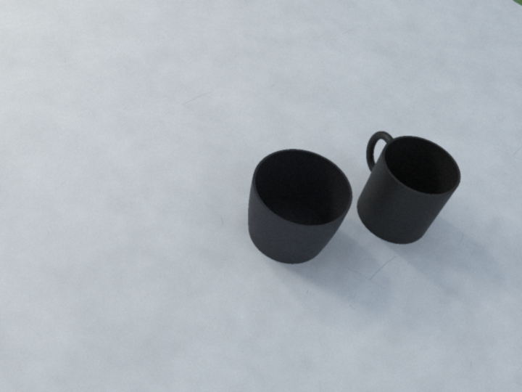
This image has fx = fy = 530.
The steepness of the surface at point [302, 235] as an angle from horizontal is 88 deg.
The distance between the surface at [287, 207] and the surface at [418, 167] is 16.7 cm.
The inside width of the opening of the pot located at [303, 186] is 10.0 cm.
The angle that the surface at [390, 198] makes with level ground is 90 deg.
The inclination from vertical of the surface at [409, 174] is 0 deg.
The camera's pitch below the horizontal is 50 deg.
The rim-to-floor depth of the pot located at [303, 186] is 7.5 cm.
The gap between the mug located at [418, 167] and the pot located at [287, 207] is 4.2 cm.
